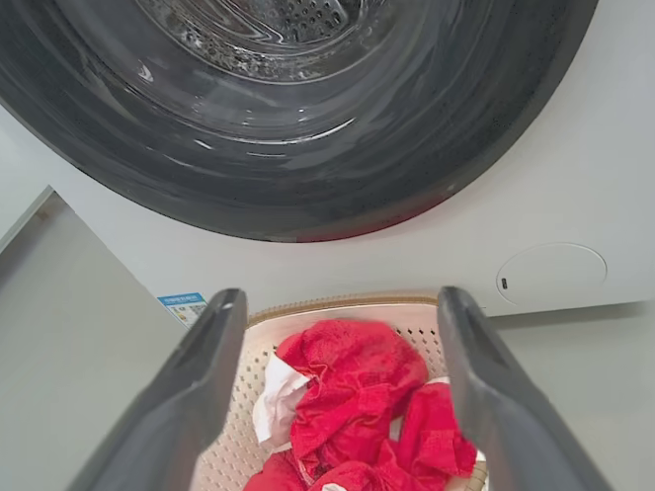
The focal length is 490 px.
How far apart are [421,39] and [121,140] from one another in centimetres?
28.7

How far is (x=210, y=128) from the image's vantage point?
474 mm

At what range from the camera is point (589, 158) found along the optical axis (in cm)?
41.2

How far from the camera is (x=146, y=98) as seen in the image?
1.534ft

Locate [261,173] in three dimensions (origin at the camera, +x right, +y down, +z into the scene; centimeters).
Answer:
(-6.1, -6.7, 46.8)

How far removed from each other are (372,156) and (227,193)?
0.149m

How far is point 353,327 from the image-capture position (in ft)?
1.575

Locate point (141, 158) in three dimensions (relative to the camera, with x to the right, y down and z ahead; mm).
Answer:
(-175, -82, 484)

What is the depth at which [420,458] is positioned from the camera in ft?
1.355

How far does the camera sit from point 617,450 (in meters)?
0.431

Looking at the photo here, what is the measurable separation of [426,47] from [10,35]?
0.336 metres

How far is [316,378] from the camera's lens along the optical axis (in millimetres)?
469

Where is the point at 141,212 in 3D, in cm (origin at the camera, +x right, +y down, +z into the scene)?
(-20.4, -3.5, 55.8)

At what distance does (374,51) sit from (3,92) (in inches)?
12.61

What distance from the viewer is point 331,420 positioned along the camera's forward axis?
0.434 metres

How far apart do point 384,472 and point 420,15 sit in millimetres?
372

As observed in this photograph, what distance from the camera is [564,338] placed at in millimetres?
551

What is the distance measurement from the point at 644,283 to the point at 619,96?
0.730 ft
